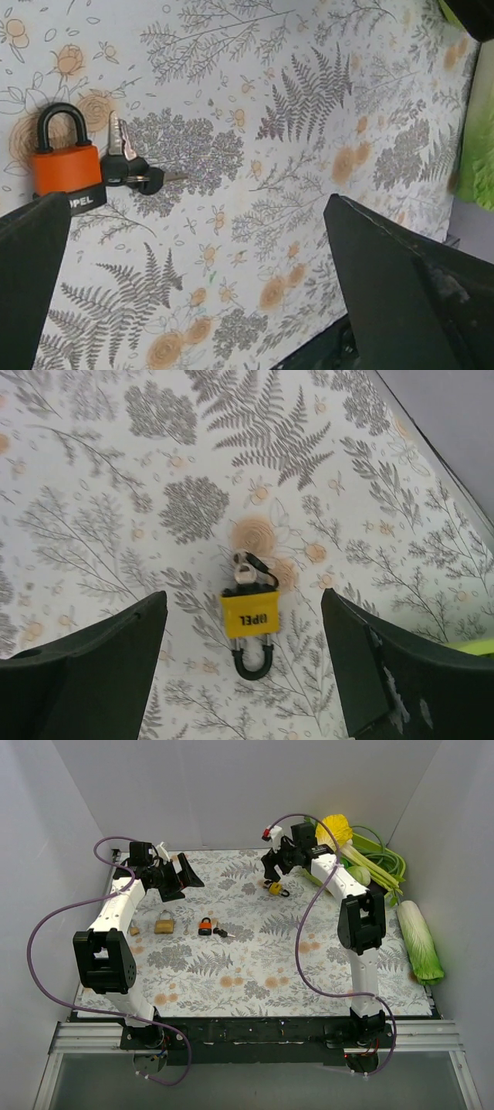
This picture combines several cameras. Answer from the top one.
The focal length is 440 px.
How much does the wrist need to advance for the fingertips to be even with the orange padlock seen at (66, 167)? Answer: About 8.7 centimeters along the axis.
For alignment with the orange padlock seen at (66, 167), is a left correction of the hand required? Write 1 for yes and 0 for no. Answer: 1
